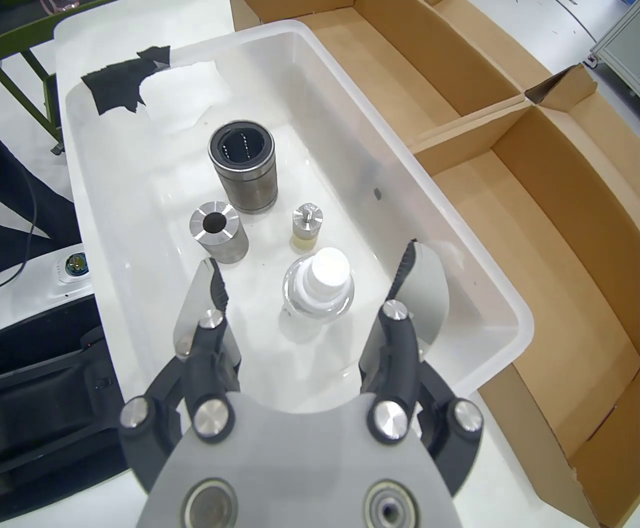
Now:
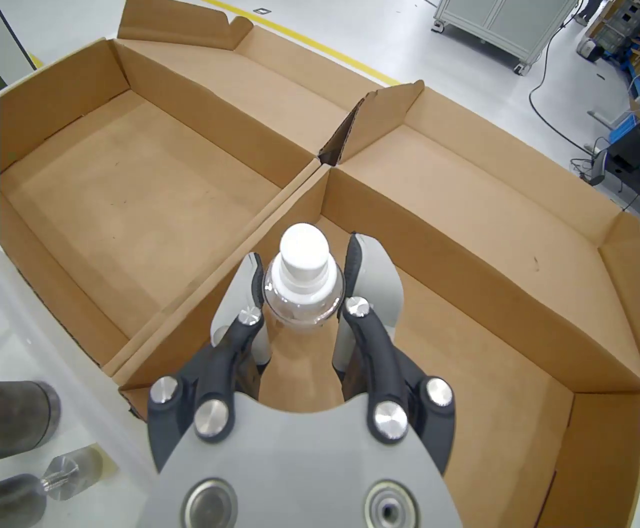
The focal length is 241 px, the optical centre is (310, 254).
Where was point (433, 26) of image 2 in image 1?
[586, 58]
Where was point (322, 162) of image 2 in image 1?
[527, 98]
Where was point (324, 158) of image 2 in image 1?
[528, 96]
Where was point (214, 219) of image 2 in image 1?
[407, 119]
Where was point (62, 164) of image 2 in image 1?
hidden
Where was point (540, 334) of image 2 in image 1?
out of view
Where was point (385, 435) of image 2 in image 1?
on the gripper
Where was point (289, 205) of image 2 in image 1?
[499, 113]
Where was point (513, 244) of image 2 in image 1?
out of view
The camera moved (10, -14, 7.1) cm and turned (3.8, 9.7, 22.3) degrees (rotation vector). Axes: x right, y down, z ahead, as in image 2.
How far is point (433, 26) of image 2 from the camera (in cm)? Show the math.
Match in image 1: (586, 58)
Lens distortion: too large to triangulate
Estimated depth ≈ 178.3 cm
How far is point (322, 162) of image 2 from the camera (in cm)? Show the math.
Match in image 1: (527, 98)
Lens distortion: too large to triangulate
Estimated depth ≈ 20.1 cm
